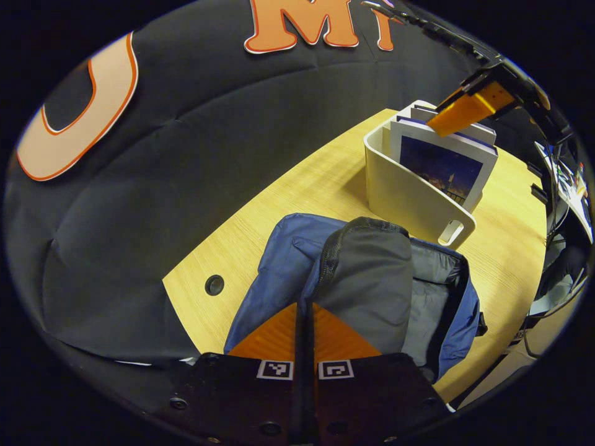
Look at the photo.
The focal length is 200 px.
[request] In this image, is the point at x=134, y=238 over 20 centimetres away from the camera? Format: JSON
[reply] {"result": true}
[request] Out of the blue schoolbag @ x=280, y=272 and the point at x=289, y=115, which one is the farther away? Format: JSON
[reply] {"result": "point at x=289, y=115"}
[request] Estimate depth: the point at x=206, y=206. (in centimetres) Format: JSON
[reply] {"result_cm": 41.8}
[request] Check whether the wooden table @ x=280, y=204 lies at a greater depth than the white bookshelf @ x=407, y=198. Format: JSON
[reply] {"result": true}
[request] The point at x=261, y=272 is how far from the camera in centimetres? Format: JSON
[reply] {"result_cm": 28.6}
